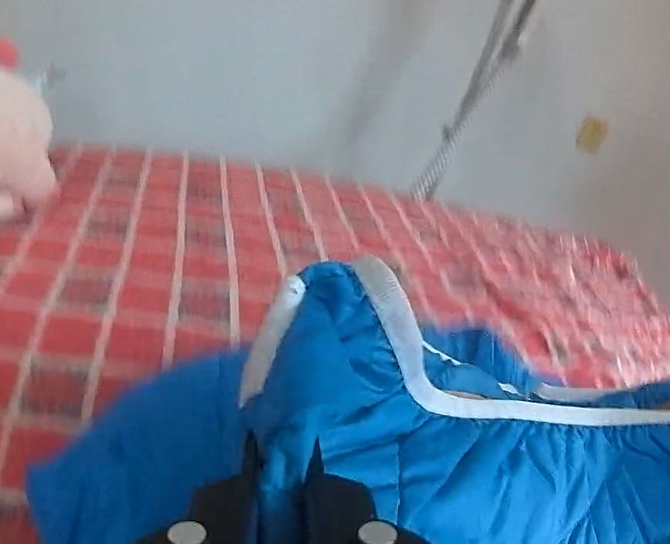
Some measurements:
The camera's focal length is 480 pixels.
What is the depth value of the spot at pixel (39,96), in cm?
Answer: It's 38.5 cm away.
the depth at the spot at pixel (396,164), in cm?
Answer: Close to 111.0 cm.
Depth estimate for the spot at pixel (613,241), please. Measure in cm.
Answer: Approximately 133.9 cm.
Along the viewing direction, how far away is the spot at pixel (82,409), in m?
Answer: About 0.254 m from the camera.
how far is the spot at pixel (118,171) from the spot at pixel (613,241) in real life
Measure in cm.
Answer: 141.6 cm or so.
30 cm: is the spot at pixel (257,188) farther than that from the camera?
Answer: yes
